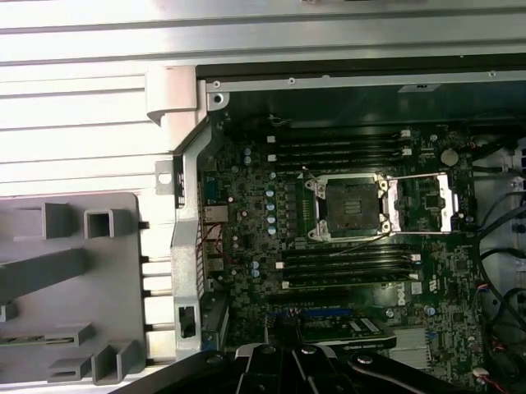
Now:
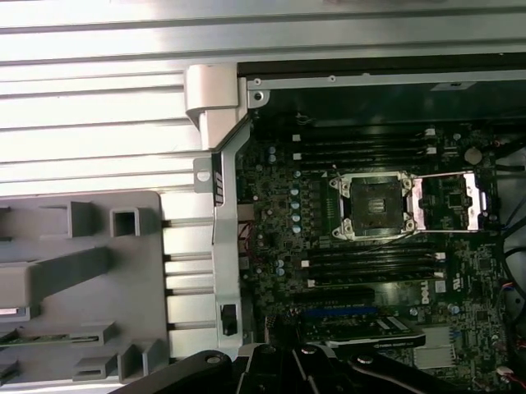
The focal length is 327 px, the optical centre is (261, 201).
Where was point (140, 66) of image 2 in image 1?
[118, 68]
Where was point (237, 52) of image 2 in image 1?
[215, 54]
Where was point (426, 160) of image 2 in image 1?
[402, 161]
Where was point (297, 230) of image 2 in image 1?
[273, 231]
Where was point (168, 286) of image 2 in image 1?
[145, 288]
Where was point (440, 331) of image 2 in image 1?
[416, 332]
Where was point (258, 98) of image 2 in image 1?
[218, 100]
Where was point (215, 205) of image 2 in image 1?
[177, 207]
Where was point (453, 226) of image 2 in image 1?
[429, 227]
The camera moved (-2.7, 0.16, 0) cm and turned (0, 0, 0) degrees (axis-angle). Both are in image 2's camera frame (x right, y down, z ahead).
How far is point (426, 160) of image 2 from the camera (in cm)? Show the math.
In image 1: (402, 161)
Lens distortion: small
Without the rotation = (402, 161) rotated by (0, 0, 0) degrees = (402, 161)
Shift in x = 402 - 426 = -24 px
Pixels from centre = 402 - 261 = 141 px
Depth = (focal length × move right - pixels from centre × move ahead) / shift = (327 × (-2.7) - 141 × 0) / (-24) = (-882.9 - 0) / (-24) = -882.9 / (-24) = 36.8 cm
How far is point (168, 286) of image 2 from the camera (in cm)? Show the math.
In image 1: (145, 288)
Lens distortion: small
Without the rotation = (145, 288) rotated by (0, 0, 0) degrees = (145, 288)
Shift in x = 145 - 168 = -23 px
Pixels from centre = 145 - 261 = -116 px
Depth = (focal length × move right - pixels from centre × move ahead) / shift = (327 × (-2.7) - (-116) × 0) / (-23) = (-882.9 - 0) / (-23) = -882.9 / (-23) = 38.4 cm
